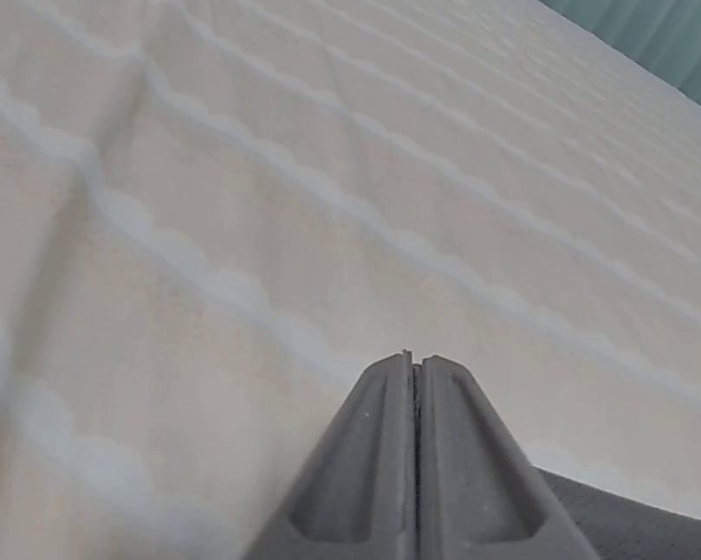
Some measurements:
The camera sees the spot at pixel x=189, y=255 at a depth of 17.8 cm.
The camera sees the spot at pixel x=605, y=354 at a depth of 22.4 cm.
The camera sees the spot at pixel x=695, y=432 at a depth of 20.9 cm.
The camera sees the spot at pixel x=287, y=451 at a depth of 15.1 cm.
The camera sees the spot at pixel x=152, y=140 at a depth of 20.2 cm.
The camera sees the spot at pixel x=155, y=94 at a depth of 21.9 cm.
